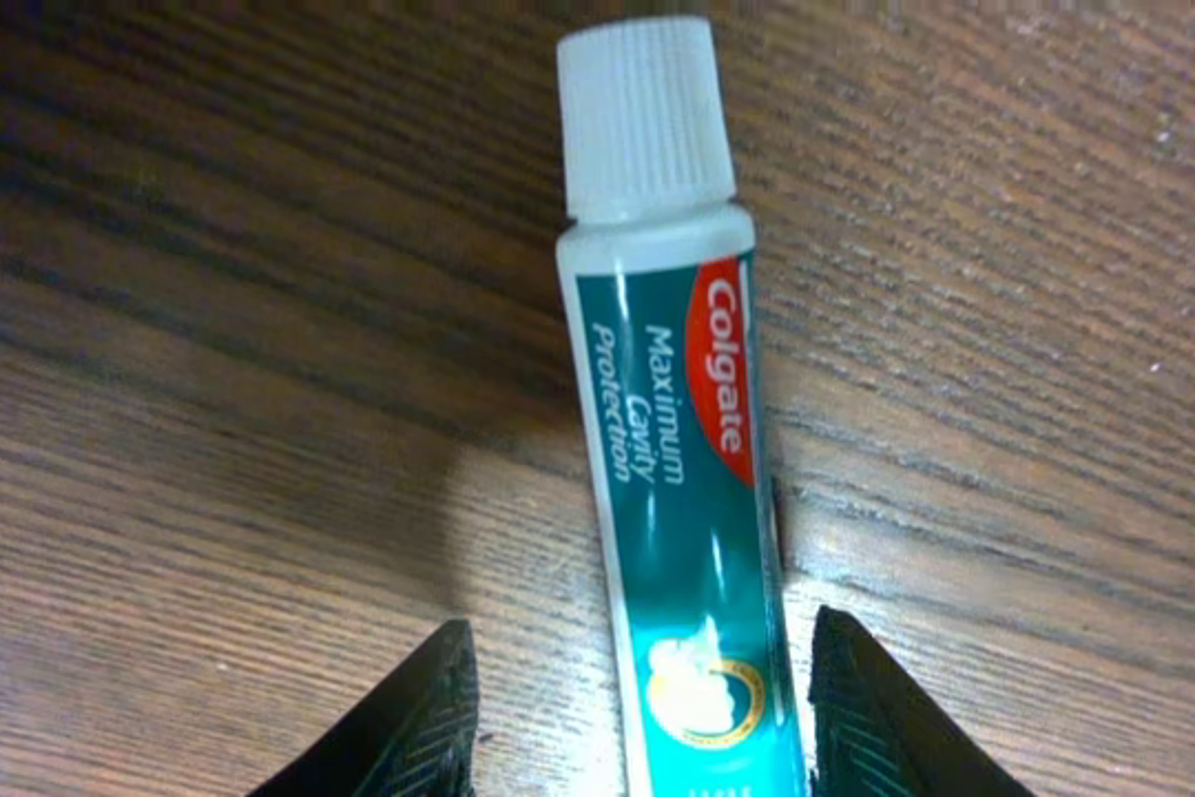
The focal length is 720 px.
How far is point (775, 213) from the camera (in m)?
0.092
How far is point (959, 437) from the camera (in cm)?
10.2
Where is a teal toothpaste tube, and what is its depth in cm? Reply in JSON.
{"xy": [660, 240], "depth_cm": 7.1}
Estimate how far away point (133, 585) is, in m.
0.100
